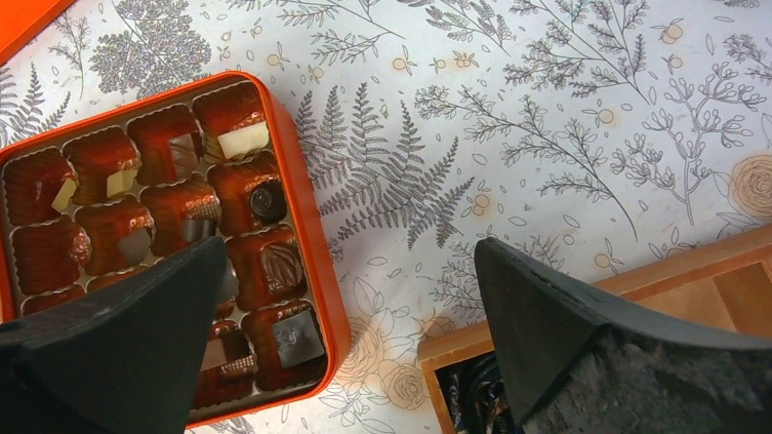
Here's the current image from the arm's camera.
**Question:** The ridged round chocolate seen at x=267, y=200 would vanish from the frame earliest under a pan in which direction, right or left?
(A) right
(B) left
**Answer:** (A) right

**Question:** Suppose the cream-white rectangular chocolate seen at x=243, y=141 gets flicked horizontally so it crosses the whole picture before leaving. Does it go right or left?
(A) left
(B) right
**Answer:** (B) right

